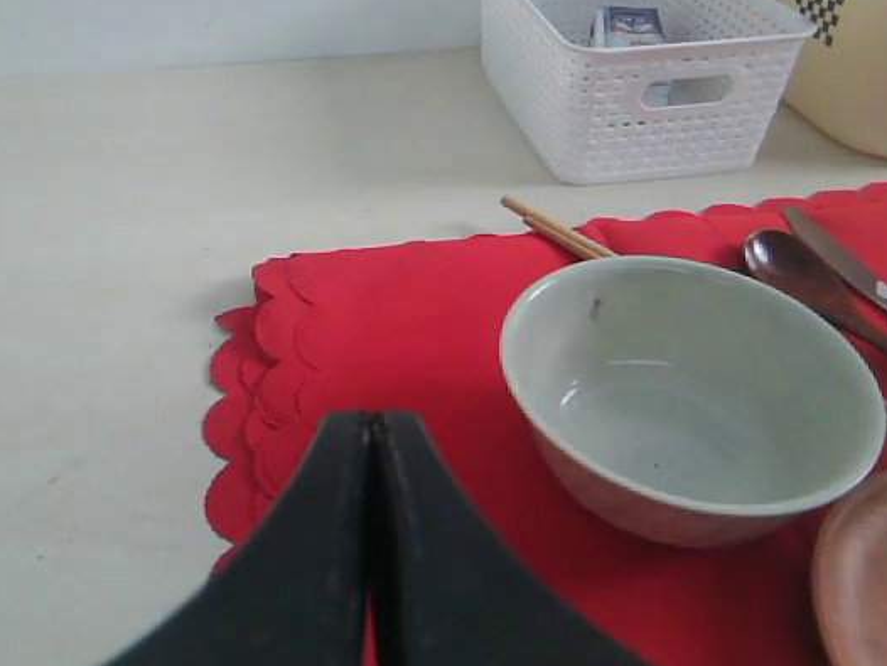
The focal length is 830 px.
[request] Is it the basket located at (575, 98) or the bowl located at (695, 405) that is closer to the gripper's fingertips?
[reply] bowl
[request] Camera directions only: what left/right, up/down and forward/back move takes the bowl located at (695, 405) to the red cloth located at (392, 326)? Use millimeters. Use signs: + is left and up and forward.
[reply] (125, 29, 42)
